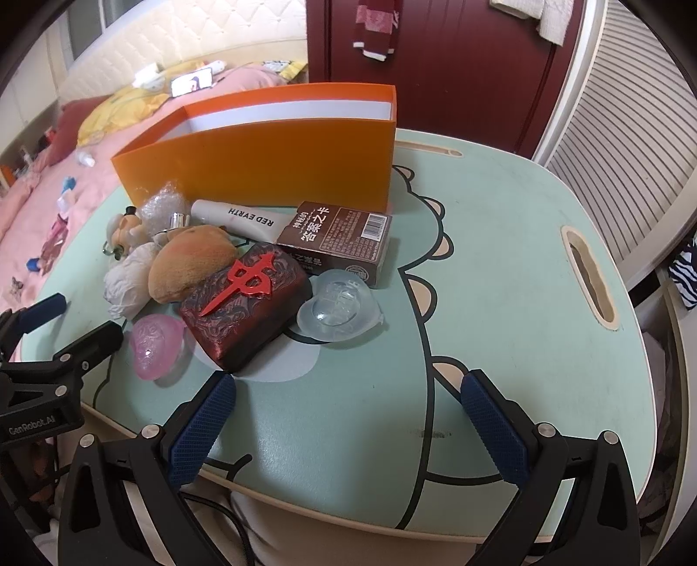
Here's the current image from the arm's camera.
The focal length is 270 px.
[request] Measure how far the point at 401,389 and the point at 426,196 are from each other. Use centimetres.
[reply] 15.1cm
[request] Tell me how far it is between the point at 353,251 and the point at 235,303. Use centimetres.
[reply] 6.2cm
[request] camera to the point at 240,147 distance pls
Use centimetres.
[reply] 13.9cm
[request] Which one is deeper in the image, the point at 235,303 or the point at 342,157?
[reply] the point at 342,157
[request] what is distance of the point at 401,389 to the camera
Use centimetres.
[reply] 11.4cm
